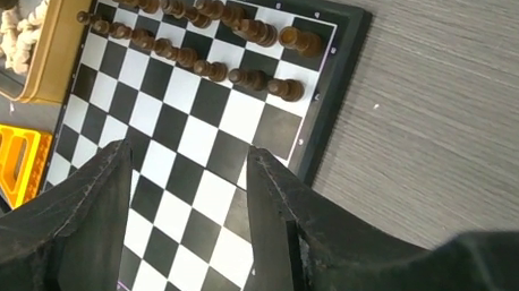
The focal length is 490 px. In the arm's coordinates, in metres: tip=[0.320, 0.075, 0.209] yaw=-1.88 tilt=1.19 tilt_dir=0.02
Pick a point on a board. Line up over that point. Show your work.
Board: at (190, 121)
Spot straight below the gripper: (392, 175)
Gap right in the picture ≈ -0.150 m
Gap up in the picture ≈ 0.045 m
Picture right, in the arm's axes = (cos(yaw), sin(yaw)) = (cos(-1.88), sin(-1.88)) = (-0.304, -0.953)
Picture up, in the arm's axes = (-sin(yaw), cos(yaw)) = (0.953, -0.304)
Move = gap right × picture right + gap up × picture up = -0.150 × (-0.304, -0.953) + 0.045 × (0.953, -0.304) = (0.088, 0.129) m
New position = tip + move = (0.320, 0.075) + (0.088, 0.129) = (0.408, 0.204) m
Distance to move = √(0.088² + 0.129²) = 0.156 m
Lined up already (within 0.02 m)? 0.156 ≥ 0.02, so no
